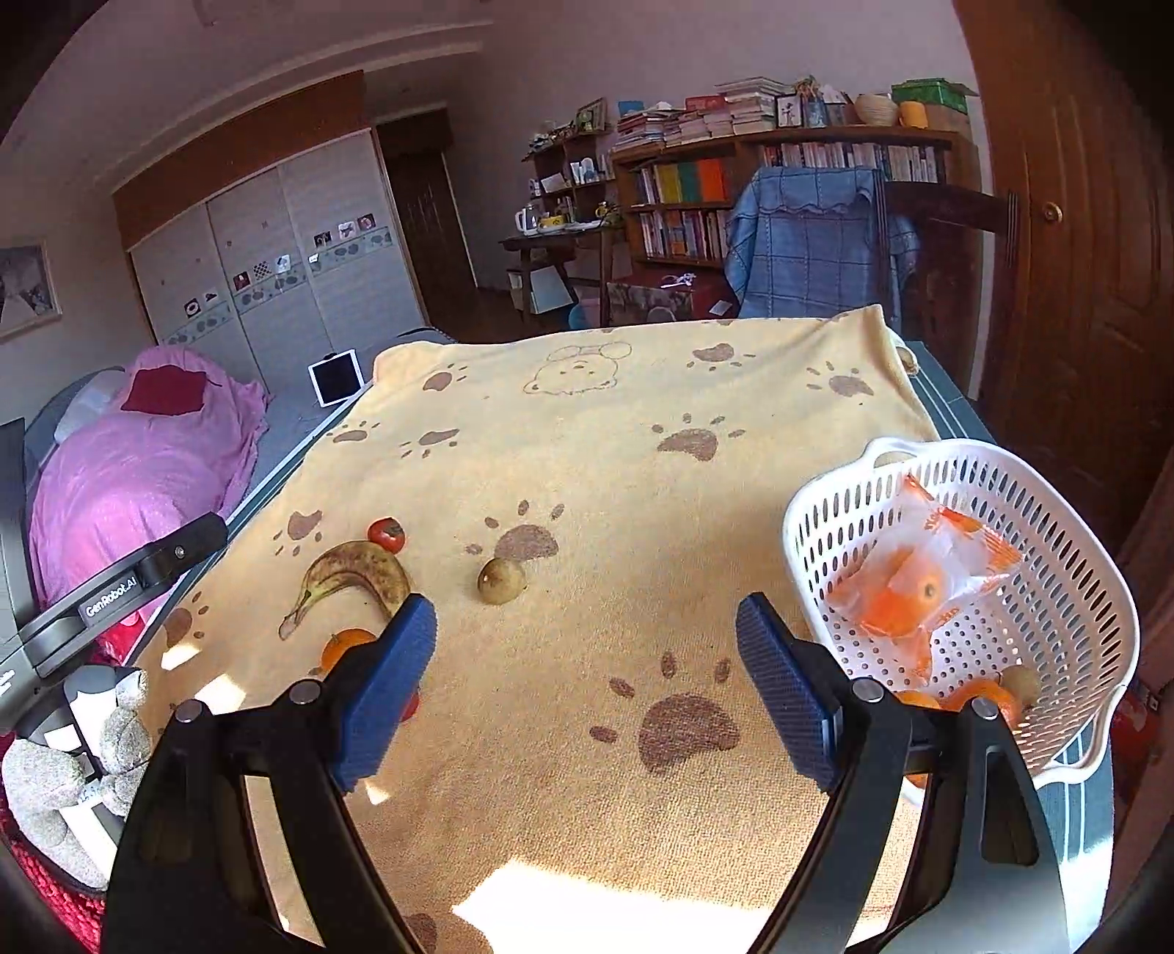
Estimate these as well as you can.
Input: Please work out how wide the lone brown fruit is. A rough figure will do.
Output: 1 inch.
Input: How far do you reckon the yellow paw-print blanket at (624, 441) is from the lone brown fruit at (501, 580)?
[a] 6 inches
[b] 4 inches
Output: [a]
Input: Which is the far one, the lone brown fruit or the yellow paw-print blanket?
[a] the yellow paw-print blanket
[b] the lone brown fruit
Output: [a]
